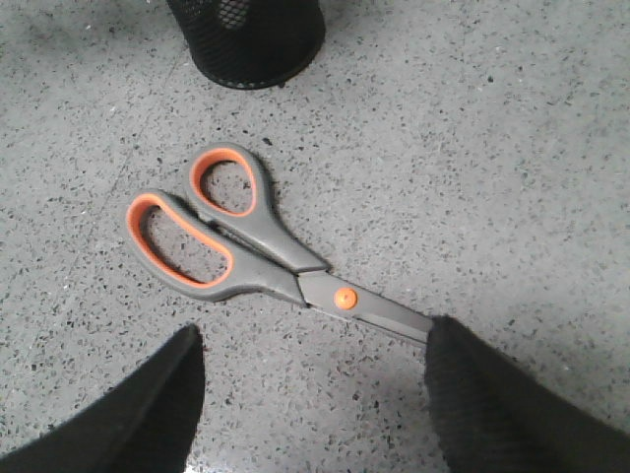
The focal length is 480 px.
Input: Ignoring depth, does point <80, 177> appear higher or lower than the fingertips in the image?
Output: Point <80, 177> is higher in the image.
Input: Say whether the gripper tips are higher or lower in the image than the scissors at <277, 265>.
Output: The gripper tips are lower in the image.
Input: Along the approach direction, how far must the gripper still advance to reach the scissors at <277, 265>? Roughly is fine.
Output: 11 cm along the approach axis.
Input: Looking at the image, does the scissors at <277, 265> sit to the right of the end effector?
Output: No
